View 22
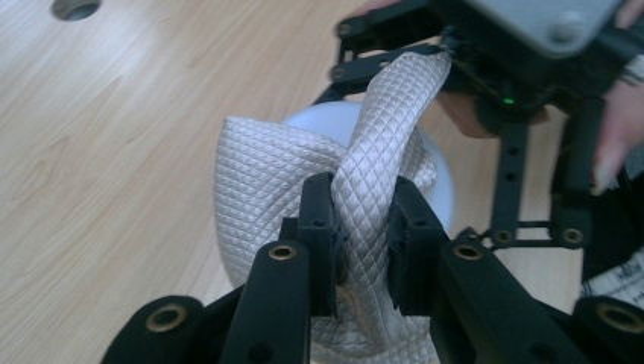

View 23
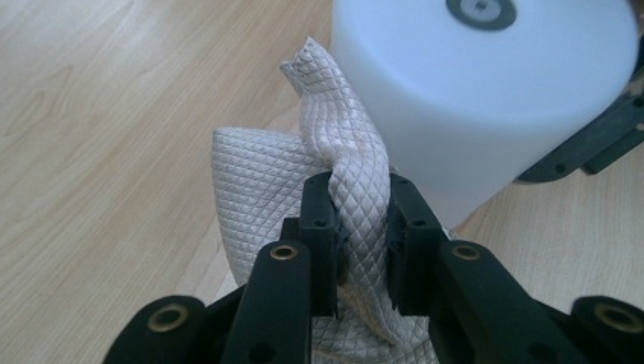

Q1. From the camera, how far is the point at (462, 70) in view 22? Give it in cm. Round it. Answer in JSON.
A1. {"result_cm": 15}

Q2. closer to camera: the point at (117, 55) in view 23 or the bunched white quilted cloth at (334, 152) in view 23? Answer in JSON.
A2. {"result": "bunched white quilted cloth at (334, 152) in view 23"}

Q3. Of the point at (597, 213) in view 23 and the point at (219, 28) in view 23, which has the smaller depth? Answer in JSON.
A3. {"result": "point at (597, 213) in view 23"}

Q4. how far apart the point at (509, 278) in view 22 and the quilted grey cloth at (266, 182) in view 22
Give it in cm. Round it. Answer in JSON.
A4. {"result_cm": 9}

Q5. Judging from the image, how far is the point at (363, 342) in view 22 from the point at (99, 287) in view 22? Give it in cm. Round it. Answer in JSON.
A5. {"result_cm": 21}

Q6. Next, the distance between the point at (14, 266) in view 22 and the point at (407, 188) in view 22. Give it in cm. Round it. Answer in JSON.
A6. {"result_cm": 28}

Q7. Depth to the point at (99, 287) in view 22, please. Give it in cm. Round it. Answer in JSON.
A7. {"result_cm": 23}

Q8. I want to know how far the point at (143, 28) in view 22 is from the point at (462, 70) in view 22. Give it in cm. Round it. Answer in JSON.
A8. {"result_cm": 32}

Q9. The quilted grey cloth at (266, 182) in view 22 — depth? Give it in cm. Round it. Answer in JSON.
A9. {"result_cm": 12}

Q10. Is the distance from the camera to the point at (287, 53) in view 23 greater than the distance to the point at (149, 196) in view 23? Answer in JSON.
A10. {"result": true}

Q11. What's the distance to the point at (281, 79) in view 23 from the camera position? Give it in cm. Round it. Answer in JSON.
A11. {"result_cm": 23}

